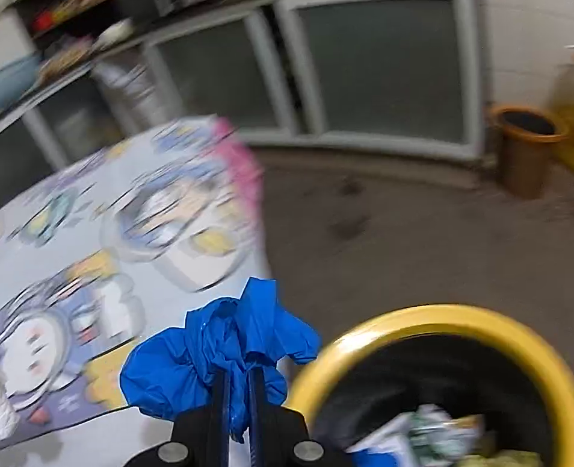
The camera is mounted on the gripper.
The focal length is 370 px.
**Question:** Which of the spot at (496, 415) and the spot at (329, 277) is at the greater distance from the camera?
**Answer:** In terms of distance to the camera, between the spot at (496, 415) and the spot at (329, 277) the larger belongs to the spot at (329, 277).

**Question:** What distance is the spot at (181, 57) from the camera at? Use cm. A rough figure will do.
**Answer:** Along the camera's viewing axis, the spot at (181, 57) is 144 centimeters out.

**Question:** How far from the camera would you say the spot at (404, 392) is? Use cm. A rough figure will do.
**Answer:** Seen from the camera, the spot at (404, 392) lies at a depth of 38 centimeters.

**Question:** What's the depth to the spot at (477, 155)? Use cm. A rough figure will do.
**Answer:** In camera coordinates, the spot at (477, 155) has a depth of 110 centimeters.

